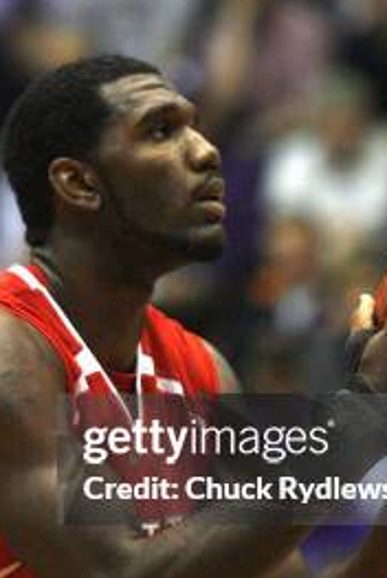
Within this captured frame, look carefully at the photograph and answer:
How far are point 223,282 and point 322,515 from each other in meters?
12.5

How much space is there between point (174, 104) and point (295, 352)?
8392 millimetres

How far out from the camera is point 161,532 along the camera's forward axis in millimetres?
7840

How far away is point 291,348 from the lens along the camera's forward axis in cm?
1729

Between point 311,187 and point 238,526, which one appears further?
point 311,187

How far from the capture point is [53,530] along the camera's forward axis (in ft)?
26.1

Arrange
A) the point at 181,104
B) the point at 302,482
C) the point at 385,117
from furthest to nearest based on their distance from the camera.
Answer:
the point at 385,117 → the point at 181,104 → the point at 302,482

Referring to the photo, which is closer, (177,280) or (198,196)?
(198,196)

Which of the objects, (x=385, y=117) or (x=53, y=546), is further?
(x=385, y=117)

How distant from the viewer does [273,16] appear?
2174 cm

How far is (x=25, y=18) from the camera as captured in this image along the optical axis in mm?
24031

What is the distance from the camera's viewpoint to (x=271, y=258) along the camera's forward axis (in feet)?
64.0

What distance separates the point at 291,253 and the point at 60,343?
34.8 ft

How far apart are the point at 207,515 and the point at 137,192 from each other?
117 cm

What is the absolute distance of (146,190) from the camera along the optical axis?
8.77 meters

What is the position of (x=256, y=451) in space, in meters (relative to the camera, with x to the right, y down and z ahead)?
(0.09, 0.24, 7.68)

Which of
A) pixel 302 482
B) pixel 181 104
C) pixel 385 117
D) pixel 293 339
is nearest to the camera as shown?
pixel 302 482

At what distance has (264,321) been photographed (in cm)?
1889

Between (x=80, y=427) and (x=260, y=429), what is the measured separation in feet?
1.38

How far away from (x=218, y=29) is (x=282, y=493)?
1448 centimetres

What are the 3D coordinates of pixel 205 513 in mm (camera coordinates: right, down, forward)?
(18, 330, 7735)

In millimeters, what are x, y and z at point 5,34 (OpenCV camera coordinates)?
(-849, -1152, 23703)

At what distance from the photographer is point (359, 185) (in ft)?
66.2
